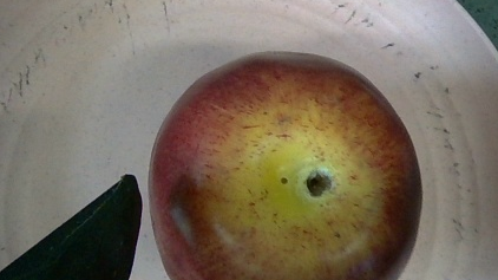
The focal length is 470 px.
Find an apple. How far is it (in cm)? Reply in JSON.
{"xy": [287, 190], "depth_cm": 10.9}
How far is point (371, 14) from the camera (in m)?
0.213
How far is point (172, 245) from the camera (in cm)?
11.2
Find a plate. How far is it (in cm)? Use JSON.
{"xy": [43, 86], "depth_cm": 18.0}
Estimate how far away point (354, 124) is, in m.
0.114
